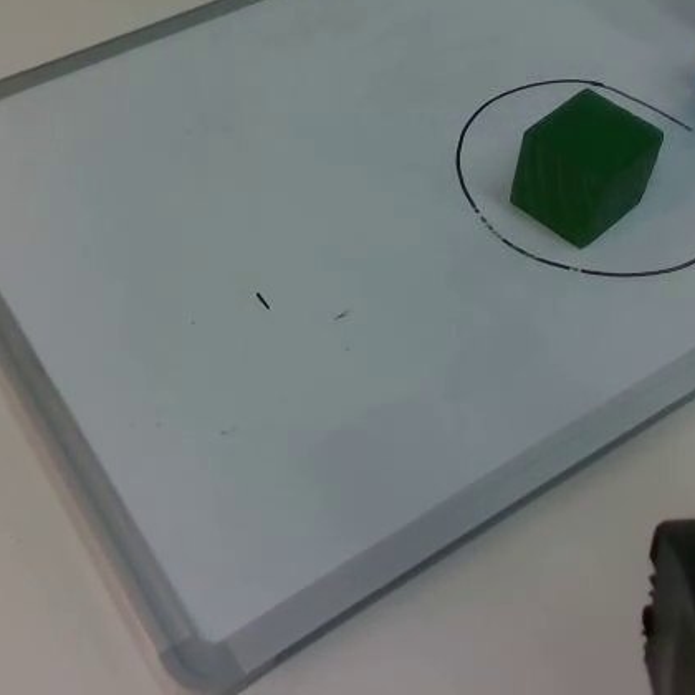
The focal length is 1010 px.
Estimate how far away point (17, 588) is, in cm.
40.4
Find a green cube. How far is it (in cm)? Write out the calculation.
Pixel: (588, 158)
Endpoints: (548, 227), (617, 107)
Apparent size = sqrt((617 - 548)^2 + (227 - 107)^2) = 138 px
Actual size ≈ 6.7 cm
Depth = focal length * actual size / apparent size = 1010 * 6.7 / 138 = 49.0 cm
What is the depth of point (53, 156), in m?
0.569
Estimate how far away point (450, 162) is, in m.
0.559
